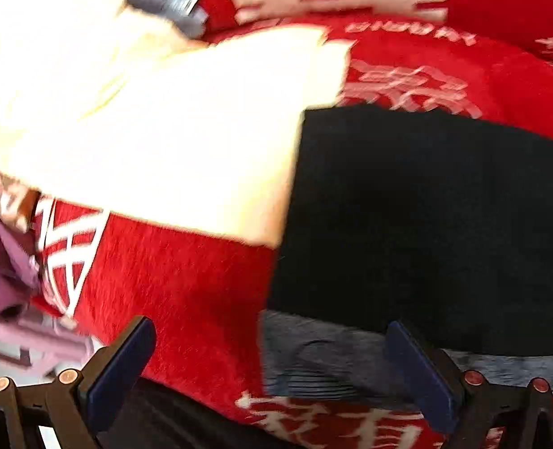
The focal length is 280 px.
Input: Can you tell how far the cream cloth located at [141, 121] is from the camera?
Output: ~0.250 m
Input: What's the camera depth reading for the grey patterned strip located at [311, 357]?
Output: ~0.114 m
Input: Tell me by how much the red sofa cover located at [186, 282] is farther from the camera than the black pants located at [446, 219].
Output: ~0.049 m
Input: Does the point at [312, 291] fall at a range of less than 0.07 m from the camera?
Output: no
